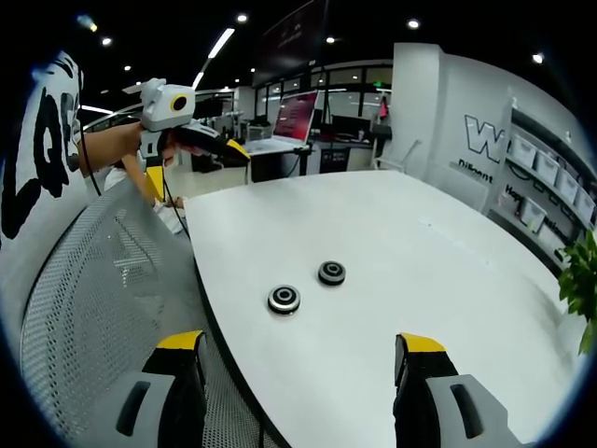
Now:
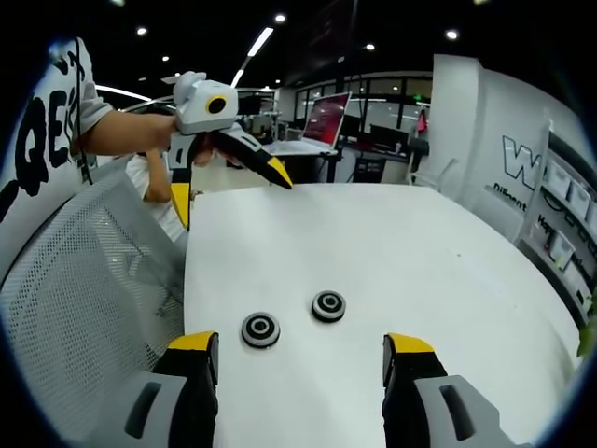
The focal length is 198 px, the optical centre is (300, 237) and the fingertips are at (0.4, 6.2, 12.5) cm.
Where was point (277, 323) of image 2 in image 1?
[297, 291]
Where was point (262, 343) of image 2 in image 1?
[287, 308]
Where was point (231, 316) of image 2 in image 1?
[253, 293]
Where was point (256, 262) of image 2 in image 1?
[256, 246]
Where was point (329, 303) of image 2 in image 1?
[333, 270]
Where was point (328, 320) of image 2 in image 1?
[333, 283]
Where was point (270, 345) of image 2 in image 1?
[293, 311]
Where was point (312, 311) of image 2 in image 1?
[318, 277]
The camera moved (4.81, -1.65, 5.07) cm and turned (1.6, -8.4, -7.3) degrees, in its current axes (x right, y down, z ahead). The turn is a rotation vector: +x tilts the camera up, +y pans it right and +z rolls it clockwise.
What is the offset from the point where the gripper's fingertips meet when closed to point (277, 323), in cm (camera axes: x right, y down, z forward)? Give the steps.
Same point in image 1: (297, 291)
Lens distortion: small
With the camera's turn undone = (297, 291) rotated by (-1.6, 8.4, 7.3) degrees = (319, 298)
Disparity in x = 319 - 277 = 42 px
Pixels from centre = 319 - 300 = 19 px
Depth = (focal length × move right - pixels from centre × move ahead) / disparity = (198 × 4.81 - 19 × 5.07) / 42 = (952.38 - 96.33) / 42 = 856.05 / 42 = 20.4 cm
Right of the camera ≈ -2.5 cm
Down from the camera ≈ 9.5 cm
Offset = (right, down, depth) - fingertips = (-2.5, 9.5, 20.4) - (0.4, 6.2, 12.5) = (-2.9, 3.3, 7.9) cm
Would closing now pinch that exact spot? no
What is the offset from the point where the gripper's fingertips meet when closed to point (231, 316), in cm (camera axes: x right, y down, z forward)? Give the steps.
Same point in image 1: (253, 293)
Lens distortion: too large to triangulate
Estimated depth ≈ 22.1 cm
Right of the camera ≈ -8.5 cm
Down from the camera ≈ 9.8 cm
Offset = (right, down, depth) - fingertips = (-8.5, 9.8, 22.1) - (0.4, 6.2, 12.5) = (-8.9, 3.6, 9.6) cm
Would closing now pinch that exact spot? no
